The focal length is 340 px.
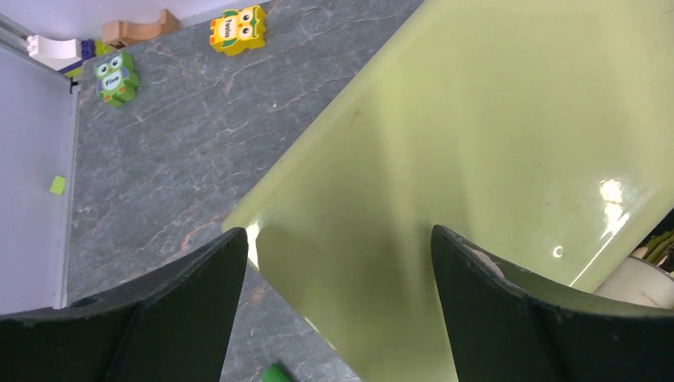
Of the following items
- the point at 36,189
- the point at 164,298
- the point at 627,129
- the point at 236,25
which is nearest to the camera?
the point at 164,298

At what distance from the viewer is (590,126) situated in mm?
148

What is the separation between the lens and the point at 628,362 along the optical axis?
0.052 m

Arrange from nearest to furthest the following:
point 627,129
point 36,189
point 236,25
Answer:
point 627,129, point 236,25, point 36,189

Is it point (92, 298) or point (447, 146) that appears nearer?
point (92, 298)

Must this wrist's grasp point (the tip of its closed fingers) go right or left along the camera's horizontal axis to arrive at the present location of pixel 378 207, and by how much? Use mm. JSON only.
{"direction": "right", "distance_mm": 19}

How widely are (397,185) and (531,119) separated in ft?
0.217

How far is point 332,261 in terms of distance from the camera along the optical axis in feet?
0.520

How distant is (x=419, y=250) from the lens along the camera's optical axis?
15.5 cm

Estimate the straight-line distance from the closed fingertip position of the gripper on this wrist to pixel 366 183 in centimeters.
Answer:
2.8

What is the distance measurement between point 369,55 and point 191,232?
0.962 feet

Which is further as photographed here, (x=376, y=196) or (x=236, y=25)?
(x=236, y=25)

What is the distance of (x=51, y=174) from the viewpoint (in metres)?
0.516

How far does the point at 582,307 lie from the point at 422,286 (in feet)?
0.299

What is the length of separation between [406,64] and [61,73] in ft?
1.992

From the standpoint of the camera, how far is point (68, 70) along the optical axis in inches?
20.67

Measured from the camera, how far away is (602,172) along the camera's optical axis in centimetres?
14.6

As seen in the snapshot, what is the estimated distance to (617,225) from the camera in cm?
14.4

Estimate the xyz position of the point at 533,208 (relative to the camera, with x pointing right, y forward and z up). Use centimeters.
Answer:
(8.3, 14.9, -0.7)

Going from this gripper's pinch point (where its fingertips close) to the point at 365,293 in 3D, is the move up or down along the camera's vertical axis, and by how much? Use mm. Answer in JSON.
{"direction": "down", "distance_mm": 27}

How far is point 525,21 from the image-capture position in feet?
0.511

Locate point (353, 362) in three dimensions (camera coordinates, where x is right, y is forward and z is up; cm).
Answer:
(0.5, 15.5, -7.7)

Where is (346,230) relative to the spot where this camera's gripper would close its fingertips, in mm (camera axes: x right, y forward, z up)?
(4, 9, 1)

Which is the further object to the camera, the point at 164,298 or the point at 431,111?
the point at 431,111

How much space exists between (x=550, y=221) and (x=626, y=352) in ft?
0.352

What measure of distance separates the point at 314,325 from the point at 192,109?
0.376 metres

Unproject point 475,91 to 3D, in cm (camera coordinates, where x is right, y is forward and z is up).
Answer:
(6.1, 15.6, 4.6)
